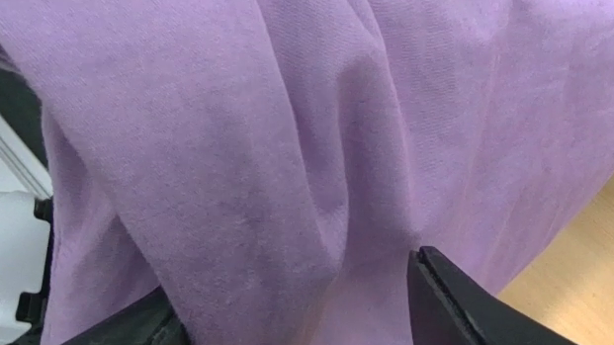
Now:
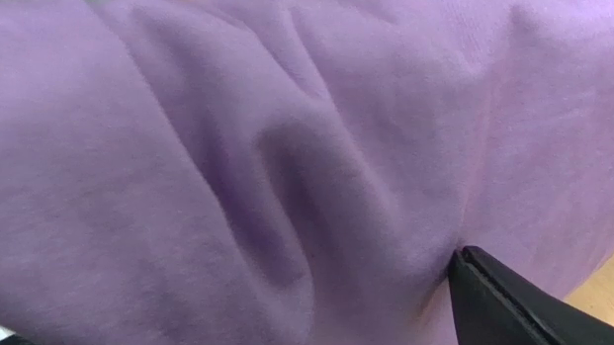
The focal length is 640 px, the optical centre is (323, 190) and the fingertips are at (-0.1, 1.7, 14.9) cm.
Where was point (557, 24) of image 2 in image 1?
[545, 5]
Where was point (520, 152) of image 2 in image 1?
[512, 116]
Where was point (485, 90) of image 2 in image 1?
[492, 52]
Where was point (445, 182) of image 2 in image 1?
[457, 129]
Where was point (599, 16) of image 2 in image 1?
[576, 2]
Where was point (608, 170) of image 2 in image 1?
[572, 141]
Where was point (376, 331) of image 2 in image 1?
[381, 275]
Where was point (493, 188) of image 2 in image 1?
[490, 148]
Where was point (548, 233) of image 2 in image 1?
[524, 195]
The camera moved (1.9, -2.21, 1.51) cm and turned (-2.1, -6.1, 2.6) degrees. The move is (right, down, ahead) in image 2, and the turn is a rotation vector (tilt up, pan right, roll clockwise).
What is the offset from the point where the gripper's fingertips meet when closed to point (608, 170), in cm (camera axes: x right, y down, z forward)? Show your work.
Match in image 1: (572, 141)
Lens distortion: small
Without the rotation = (572, 141) rotated by (2.1, 6.1, -2.6) degrees = (652, 101)
Disparity in y = 101 - 170 = -69 px
Pixels from centre = 101 - 190 = -89 px
Depth = (focal length * move down - pixels from centre * move ahead) / disparity = (640 * (-2.21) - (-89) * 1.51) / (-69) = (-1414.4 - (-134.39)) / (-69) = -1280.01 / (-69) = 18.6 cm
Right of the camera = (x - centre x) * depth / focal length = (608 - 323) * 18.6 / 640 = 8.3 cm
Down from the camera = (y - centre y) * depth / focal length = (170 - 190) * 18.6 / 640 = -0.6 cm
Offset = (right, down, depth) - fingertips = (8.3, -0.6, 18.6) - (-0.1, 1.7, 14.9) = (8.4, -2.3, 3.7) cm
Between the fingers? no
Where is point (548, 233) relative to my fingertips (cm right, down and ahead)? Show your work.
Match in image 1: (524, 195)
Lens distortion: small
Without the rotation = (524, 195) rotated by (2.1, 6.1, -2.6) degrees = (601, 160)
Disparity in y = 160 - 233 = -73 px
Pixels from centre = 160 - 190 = -30 px
Depth = (focal length * move down - pixels from centre * move ahead) / disparity = (640 * (-2.21) - (-30) * 1.51) / (-73) = (-1414.4 - (-45.3)) / (-73) = -1369.1 / (-73) = 18.8 cm
Right of the camera = (x - centre x) * depth / focal length = (548 - 323) * 18.8 / 640 = 6.6 cm
Down from the camera = (y - centre y) * depth / focal length = (233 - 190) * 18.8 / 640 = 1.3 cm
Offset = (right, down, depth) - fingertips = (6.6, 1.3, 18.8) - (-0.1, 1.7, 14.9) = (6.7, -0.4, 3.9) cm
Between the fingers? no
